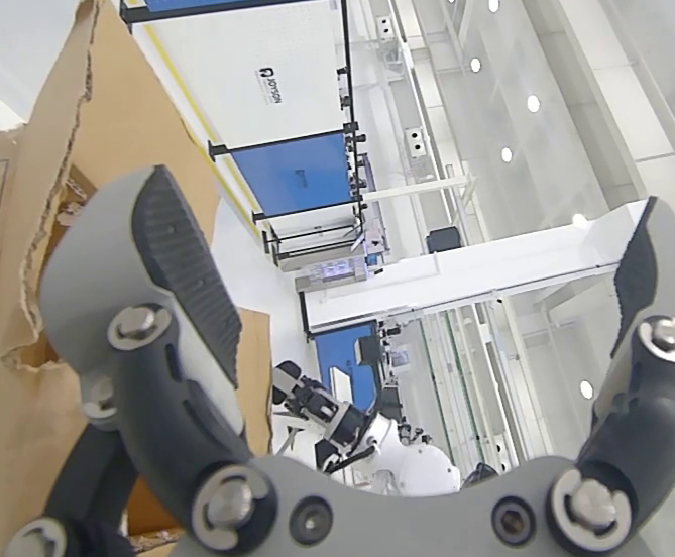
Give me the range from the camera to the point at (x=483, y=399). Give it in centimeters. 734.3 centimeters
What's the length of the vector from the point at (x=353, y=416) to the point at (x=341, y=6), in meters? 2.452 meters
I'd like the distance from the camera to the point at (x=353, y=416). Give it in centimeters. 69.3 centimeters
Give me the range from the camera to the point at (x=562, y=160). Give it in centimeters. 595.7 centimeters
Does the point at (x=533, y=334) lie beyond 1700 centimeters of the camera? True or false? false
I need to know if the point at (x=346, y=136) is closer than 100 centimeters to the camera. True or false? false
